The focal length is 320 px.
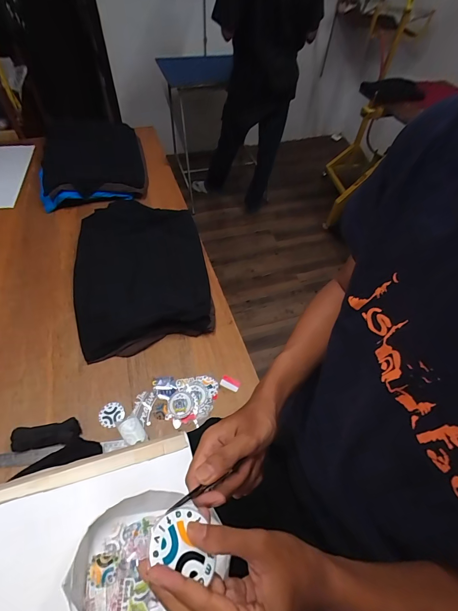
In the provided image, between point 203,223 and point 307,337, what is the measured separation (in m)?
1.966

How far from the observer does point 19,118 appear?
1454 millimetres

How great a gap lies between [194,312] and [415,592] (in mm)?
654

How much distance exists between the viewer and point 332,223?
8.003 ft

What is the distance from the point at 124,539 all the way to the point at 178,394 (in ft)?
1.048

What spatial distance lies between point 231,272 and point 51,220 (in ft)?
3.913

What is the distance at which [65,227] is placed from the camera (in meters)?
1.055

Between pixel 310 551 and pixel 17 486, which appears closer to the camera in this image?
pixel 310 551

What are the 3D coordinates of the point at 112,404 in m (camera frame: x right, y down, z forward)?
(-0.269, 0.229, 0.732)

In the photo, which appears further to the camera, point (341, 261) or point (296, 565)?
point (341, 261)

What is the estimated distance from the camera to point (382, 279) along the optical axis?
32.1cm

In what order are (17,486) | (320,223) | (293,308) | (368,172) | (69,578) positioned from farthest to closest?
(320,223)
(368,172)
(293,308)
(17,486)
(69,578)

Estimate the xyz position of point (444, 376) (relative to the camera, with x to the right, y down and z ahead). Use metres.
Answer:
(0.179, 0.059, 0.264)

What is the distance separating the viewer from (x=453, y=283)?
256 millimetres

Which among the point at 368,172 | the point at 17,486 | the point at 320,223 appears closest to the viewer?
the point at 17,486

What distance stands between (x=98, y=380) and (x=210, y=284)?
0.407 meters

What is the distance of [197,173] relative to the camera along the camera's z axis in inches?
100.42

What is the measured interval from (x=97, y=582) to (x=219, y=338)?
0.539m

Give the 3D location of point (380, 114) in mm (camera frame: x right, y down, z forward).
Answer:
(854, -1078, 1788)

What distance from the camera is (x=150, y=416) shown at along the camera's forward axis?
0.721 metres

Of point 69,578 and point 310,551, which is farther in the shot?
point 69,578

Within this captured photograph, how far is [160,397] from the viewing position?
2.476 feet

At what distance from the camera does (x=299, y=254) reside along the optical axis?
225.0cm
